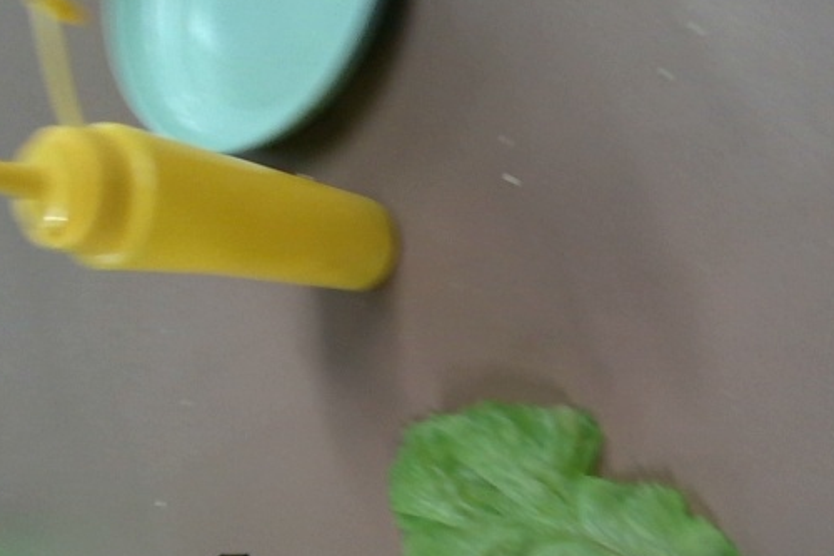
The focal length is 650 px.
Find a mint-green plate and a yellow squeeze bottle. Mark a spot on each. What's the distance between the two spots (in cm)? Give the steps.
Mint-green plate: at (237, 34), depth ~ 35.8 cm
Yellow squeeze bottle: at (110, 194), depth ~ 19.2 cm
Offset across the image ~ 13.0 cm
Depth offset = 35.8 - 19.2 = 16.6 cm
Straight-line distance = sqrt(offset across the image**2 + depth offset**2) = sqrt(13.0**2 + 16.6**2) = 21.1 cm
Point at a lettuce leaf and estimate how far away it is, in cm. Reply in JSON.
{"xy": [522, 543], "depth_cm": 27.6}
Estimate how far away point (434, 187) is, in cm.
30.8
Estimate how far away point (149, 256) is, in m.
0.210
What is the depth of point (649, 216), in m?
0.263
